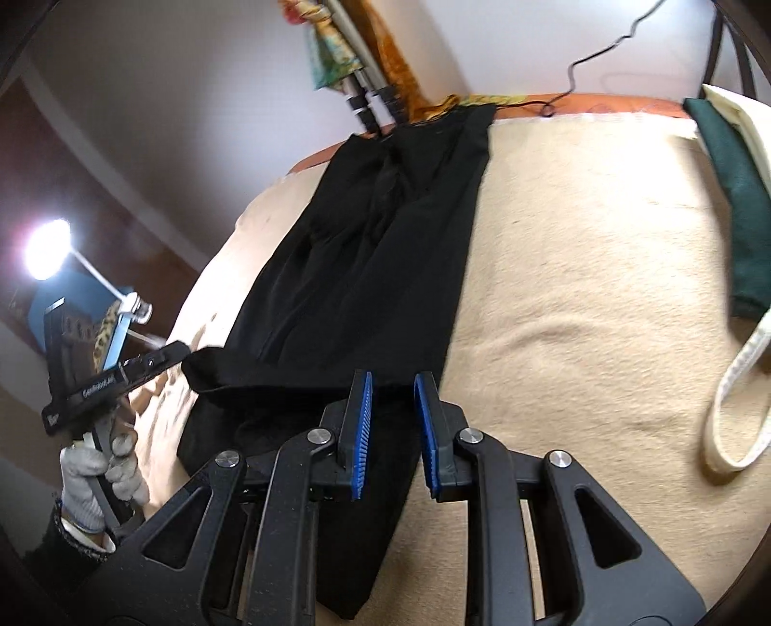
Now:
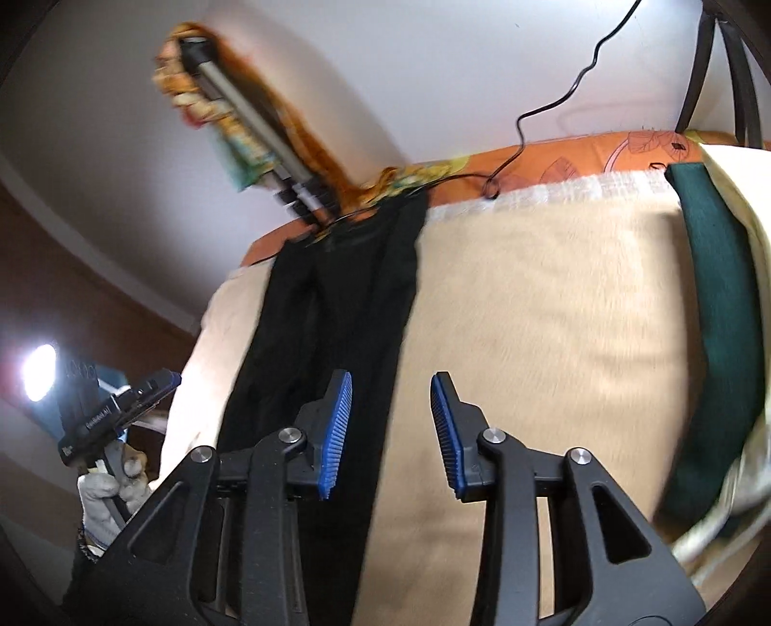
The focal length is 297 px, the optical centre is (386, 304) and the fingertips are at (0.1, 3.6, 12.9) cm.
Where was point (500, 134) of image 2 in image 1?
[551, 83]
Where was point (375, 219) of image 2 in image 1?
[444, 122]
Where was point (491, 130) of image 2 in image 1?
[545, 78]
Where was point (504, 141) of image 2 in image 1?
[554, 89]
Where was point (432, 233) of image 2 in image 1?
[498, 136]
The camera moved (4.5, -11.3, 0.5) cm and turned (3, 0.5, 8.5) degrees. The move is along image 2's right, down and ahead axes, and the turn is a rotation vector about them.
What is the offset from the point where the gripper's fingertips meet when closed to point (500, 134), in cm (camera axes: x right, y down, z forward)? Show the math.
Same point in image 1: (551, 83)
Lens distortion: too large to triangulate
Depth by eye ≈ 25.0 cm
Right of the camera ≈ 11.6 cm
Down from the camera ≈ -17.3 cm
Offset = (right, down, depth) − fingertips = (11.6, -17.3, 25.0) − (0.1, 3.6, 12.9) = (11.5, -20.9, 12.1) cm
Would closing now pinch that exact spot? no
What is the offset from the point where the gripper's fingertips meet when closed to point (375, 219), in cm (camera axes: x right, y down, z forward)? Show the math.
Same point in image 1: (444, 122)
Lens distortion: too large to triangulate
Depth by eye ≈ 30.0 cm
Right of the camera ≈ -1.1 cm
Down from the camera ≈ -8.8 cm
Offset = (right, down, depth) − fingertips = (-1.1, -8.8, 30.0) − (0.1, 3.6, 12.9) = (-1.2, -12.4, 17.1) cm
Would closing now pinch that exact spot? no
